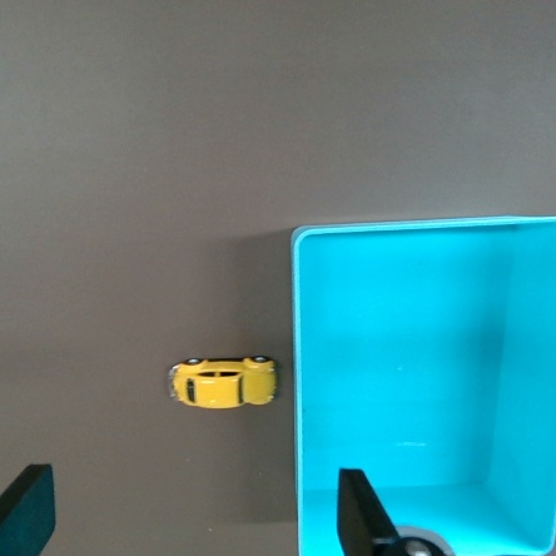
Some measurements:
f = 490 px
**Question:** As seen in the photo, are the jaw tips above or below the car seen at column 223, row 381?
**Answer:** below

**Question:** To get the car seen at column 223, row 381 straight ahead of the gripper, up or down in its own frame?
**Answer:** down

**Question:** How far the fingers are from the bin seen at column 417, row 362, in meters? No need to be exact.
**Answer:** 0.40 meters

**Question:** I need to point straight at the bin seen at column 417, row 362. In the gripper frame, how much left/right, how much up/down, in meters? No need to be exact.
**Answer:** right by 0.21 meters / down by 0.04 meters

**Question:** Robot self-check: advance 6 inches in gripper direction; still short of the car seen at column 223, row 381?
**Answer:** yes

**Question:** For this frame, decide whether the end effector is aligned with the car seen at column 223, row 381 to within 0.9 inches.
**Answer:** no

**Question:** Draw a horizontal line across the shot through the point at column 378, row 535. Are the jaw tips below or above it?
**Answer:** above

